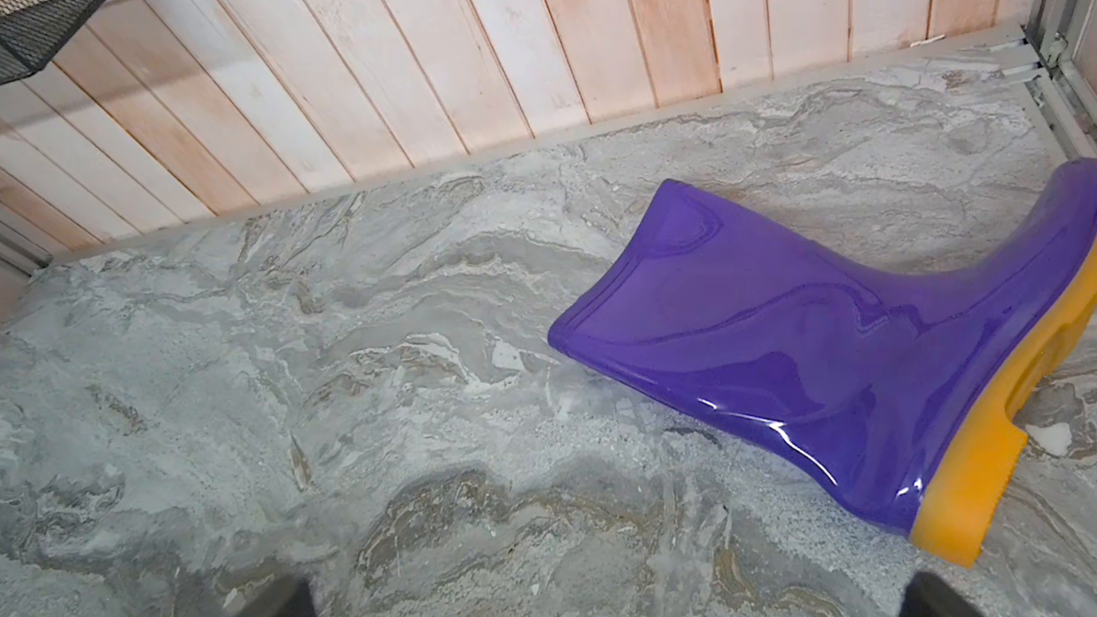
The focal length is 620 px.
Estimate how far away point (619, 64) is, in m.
0.577
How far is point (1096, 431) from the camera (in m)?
0.342
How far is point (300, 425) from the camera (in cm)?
51.7
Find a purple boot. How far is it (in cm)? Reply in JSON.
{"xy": [875, 373], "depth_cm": 34.2}
